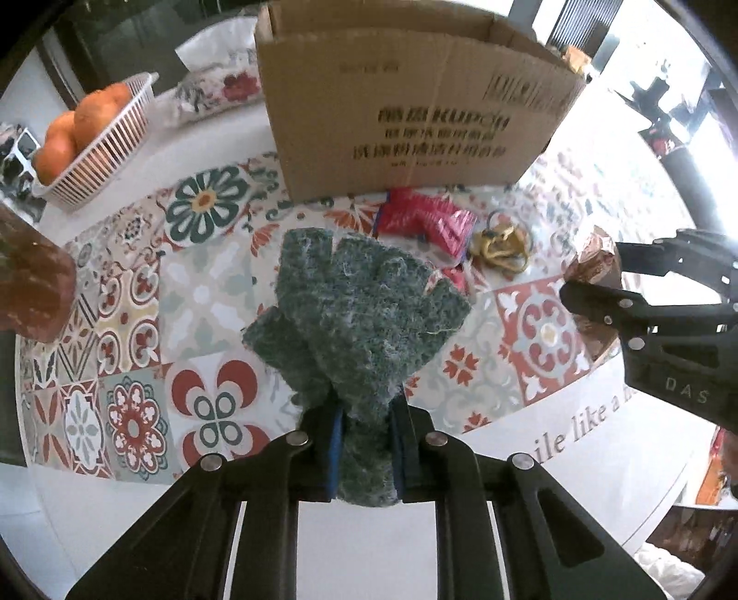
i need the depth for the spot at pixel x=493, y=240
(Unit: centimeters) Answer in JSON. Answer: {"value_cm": 20.3}
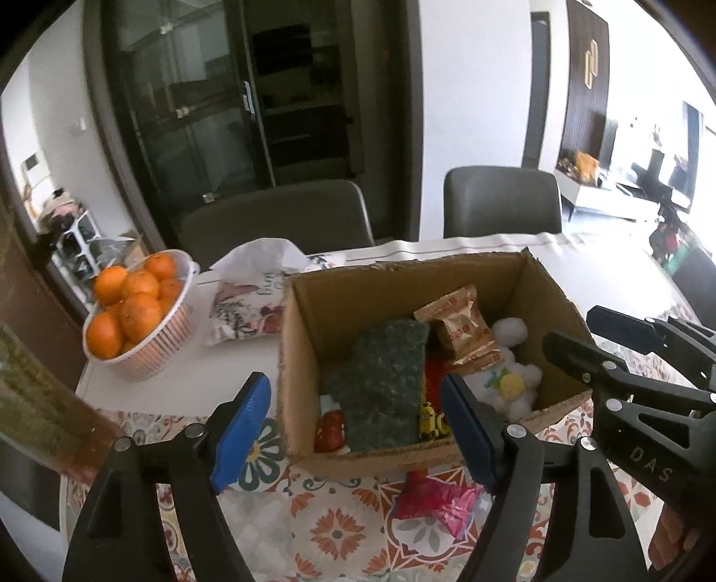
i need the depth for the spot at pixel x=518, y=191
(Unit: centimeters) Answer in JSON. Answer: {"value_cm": 52.8}
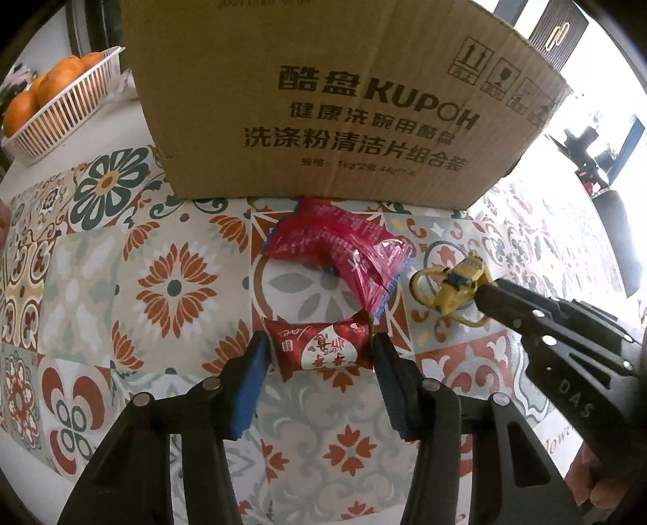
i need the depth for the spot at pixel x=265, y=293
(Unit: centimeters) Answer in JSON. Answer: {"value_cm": 13.6}
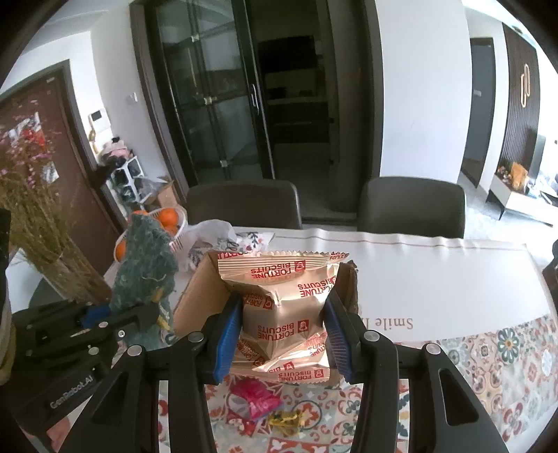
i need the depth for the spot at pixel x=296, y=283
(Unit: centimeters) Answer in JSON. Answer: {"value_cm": 9.7}
